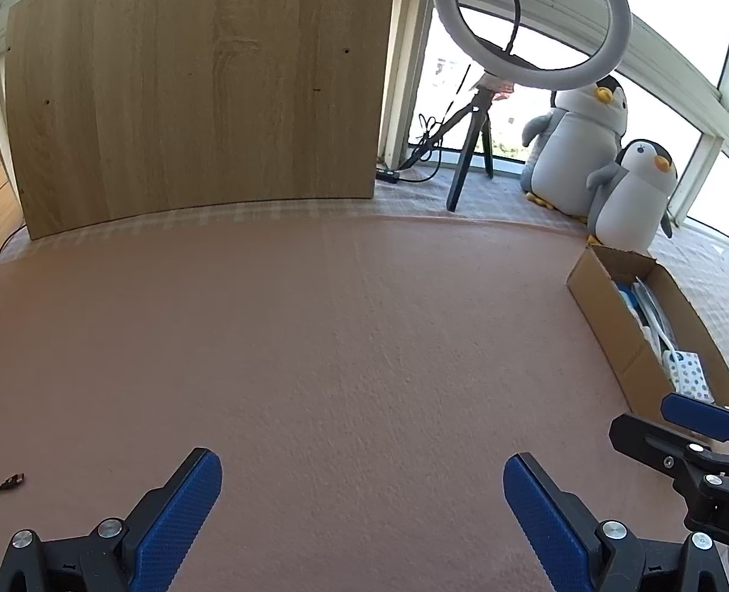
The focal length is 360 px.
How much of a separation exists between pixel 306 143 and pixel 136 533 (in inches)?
17.82

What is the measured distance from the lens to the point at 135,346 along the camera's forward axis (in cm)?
27.6

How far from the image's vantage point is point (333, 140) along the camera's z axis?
1.430 feet

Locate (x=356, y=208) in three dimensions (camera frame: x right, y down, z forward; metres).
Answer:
(-0.010, -0.116, 0.469)

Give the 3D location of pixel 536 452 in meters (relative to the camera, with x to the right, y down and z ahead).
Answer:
(0.140, 0.121, 0.245)

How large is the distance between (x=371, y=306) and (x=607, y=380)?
0.851 feet

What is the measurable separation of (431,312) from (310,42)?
1.157 feet

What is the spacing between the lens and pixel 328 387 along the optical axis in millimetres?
271

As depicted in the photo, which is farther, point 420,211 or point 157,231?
point 420,211

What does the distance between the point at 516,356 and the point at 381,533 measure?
20.5 cm

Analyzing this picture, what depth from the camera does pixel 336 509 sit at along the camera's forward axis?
204 mm

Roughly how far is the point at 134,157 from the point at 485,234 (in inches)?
18.92

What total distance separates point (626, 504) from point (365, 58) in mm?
550

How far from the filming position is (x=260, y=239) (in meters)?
0.40

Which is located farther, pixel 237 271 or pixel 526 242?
pixel 526 242

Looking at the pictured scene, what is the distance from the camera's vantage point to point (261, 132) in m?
0.41

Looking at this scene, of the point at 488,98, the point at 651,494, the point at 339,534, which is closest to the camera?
the point at 339,534

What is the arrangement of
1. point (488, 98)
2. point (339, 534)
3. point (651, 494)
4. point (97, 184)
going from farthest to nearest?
1. point (488, 98)
2. point (97, 184)
3. point (651, 494)
4. point (339, 534)

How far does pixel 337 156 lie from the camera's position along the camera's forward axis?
45.0 centimetres

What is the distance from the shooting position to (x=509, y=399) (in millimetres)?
280

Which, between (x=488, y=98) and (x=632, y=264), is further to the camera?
(x=488, y=98)

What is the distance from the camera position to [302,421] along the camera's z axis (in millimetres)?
248

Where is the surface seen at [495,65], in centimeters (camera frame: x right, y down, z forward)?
(17.3, -32.0, 39.3)
